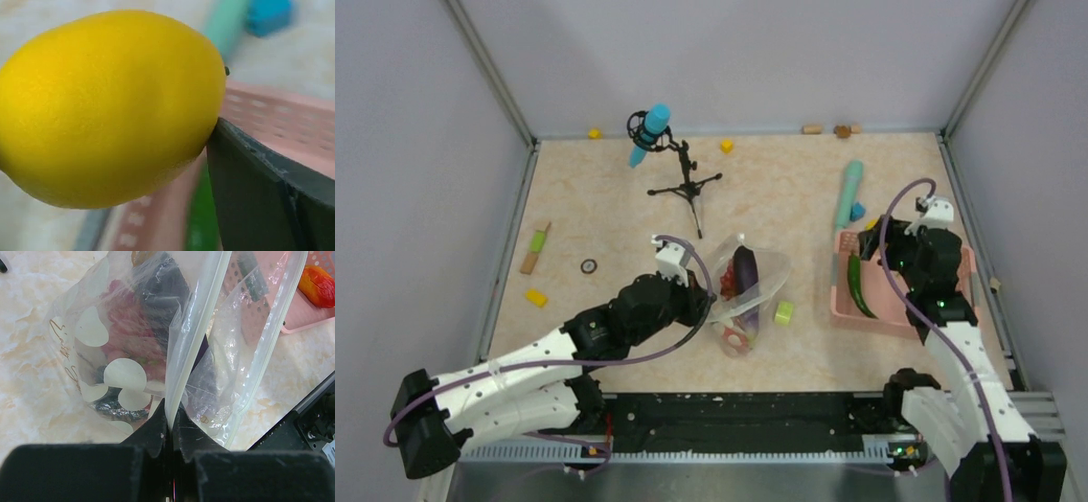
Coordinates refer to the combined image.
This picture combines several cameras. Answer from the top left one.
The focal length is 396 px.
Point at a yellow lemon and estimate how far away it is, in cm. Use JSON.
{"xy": [101, 106], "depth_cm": 10.6}
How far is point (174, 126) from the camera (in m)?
0.115
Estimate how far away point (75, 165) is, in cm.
10.7
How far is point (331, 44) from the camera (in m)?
0.318
